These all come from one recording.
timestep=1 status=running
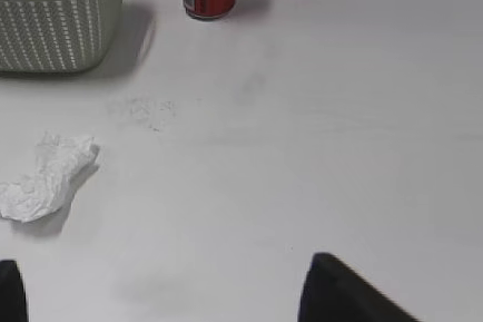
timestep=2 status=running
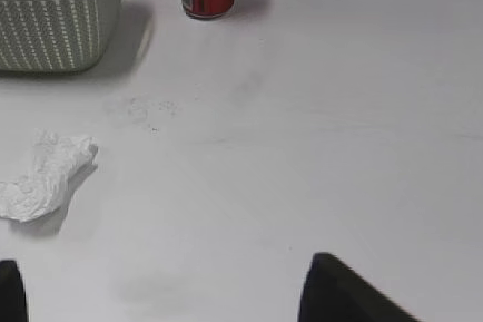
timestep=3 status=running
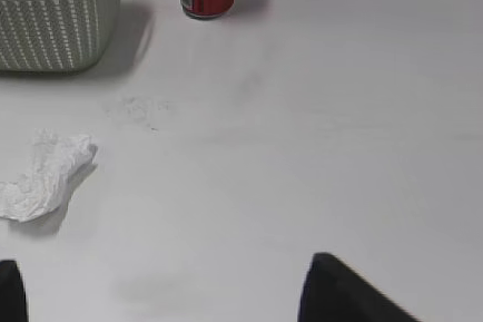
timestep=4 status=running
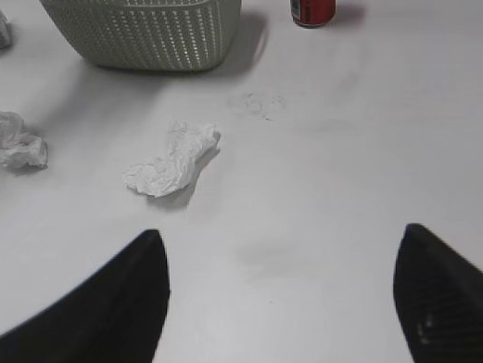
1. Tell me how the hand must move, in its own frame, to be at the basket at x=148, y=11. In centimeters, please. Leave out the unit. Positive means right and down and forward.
[-12.3, -2.9, 36.7]
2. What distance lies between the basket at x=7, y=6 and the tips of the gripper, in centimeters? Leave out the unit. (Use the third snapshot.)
39.2
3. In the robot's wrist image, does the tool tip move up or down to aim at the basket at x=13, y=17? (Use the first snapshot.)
up
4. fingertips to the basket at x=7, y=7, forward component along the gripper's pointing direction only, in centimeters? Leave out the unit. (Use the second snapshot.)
37.3
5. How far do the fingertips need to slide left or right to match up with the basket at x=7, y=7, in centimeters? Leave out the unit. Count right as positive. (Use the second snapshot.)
-12.1
